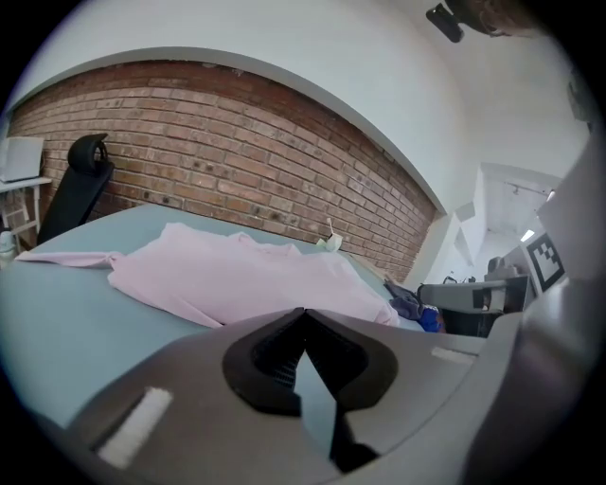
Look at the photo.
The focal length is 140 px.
What's the range from the camera to pixel (223, 132), in cm? No need to be exact. -> Looks like 46 cm.
Tell me the distance between the camera and pixel (285, 135). (Unit: cm) No need to be exact. -> 55 cm from the camera.
Measure the straight-line distance from pixel (380, 166) to pixel (223, 132). (Unit: cm) No need to be exact. -> ~86 cm
